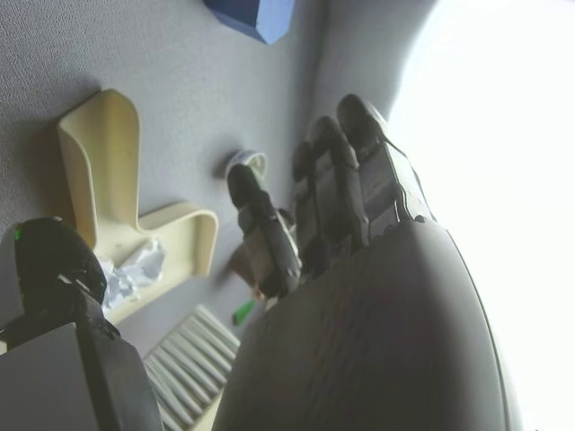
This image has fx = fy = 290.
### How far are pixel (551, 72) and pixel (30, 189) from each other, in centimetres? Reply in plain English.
Just about 30.7 cm.

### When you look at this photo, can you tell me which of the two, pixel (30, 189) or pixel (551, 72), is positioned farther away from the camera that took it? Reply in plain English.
Pixel (551, 72) lies farther out.

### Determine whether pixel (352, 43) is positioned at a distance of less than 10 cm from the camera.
no

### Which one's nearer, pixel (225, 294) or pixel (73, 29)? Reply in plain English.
Pixel (73, 29), it seems.

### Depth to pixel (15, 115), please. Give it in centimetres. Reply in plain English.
Approximately 11.3 cm.

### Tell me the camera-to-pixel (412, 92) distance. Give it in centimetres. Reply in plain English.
Maybe 24.7 cm.

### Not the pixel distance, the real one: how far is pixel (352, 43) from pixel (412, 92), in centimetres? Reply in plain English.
Roughly 6.6 cm in a straight line.

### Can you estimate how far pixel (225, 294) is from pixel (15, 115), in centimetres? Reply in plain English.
Looks like 31.5 cm.

